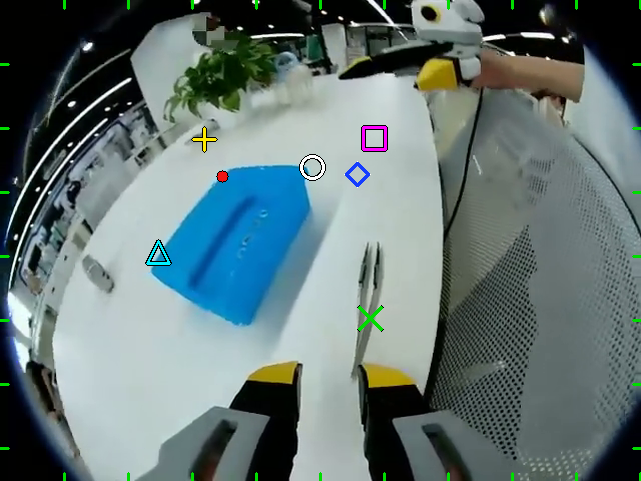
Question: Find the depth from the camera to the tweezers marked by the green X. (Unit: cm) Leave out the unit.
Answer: 16.6

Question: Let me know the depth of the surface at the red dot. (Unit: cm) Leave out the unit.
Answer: 22.6

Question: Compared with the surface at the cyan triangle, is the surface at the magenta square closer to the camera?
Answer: No

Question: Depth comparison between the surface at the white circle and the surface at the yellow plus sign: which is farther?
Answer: surface at the yellow plus sign

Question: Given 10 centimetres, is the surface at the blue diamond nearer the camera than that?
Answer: No

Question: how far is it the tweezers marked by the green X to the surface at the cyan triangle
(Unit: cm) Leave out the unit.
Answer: 32.6

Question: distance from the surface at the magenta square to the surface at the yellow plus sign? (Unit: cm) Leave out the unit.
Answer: 58.7

